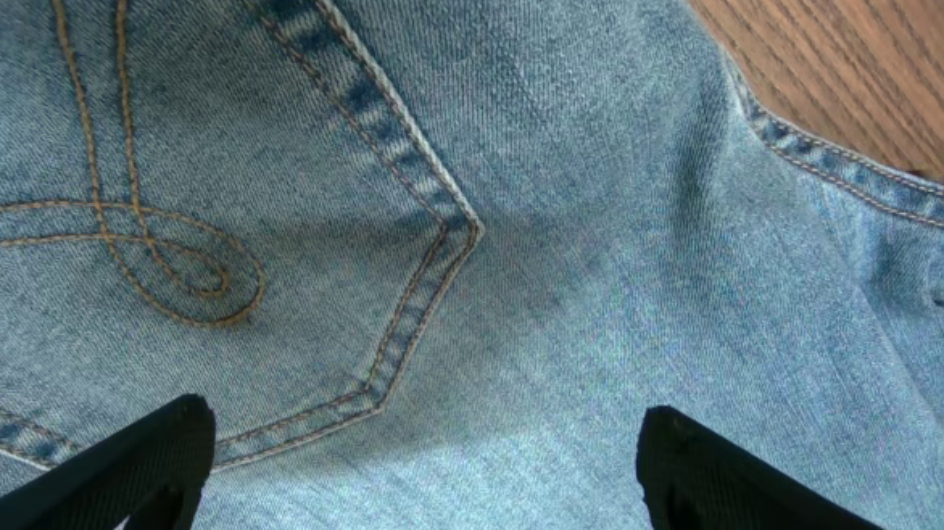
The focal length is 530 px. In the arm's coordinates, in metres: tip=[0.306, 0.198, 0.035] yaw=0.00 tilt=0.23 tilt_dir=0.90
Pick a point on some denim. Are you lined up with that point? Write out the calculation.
Denim: at (387, 194)
Where the gripper would land: (403, 328)
Gap right in the image ≈ -0.003 m
Gap up in the image ≈ 0.035 m
Image right, in the arm's axes = (cos(yaw), sin(yaw)) = (cos(0.00), sin(0.00)) = (1.000, 0.000)
Image up, in the arm's axes = (-sin(yaw), cos(yaw)) = (0.000, 1.000)
Move = gap right · image right + gap up · image up = -0.003 · (1.000, 0.000) + 0.035 · (0.000, 1.000) = (-0.003, 0.035) m
Target = tip + move = (0.306, 0.198) + (-0.003, 0.035) = (0.303, 0.233) m
Length of the move = √((-0.003)² + 0.035²) = 0.035 m
Lined up (within 0.02 m)? 0.035 ≥ 0.02, so no
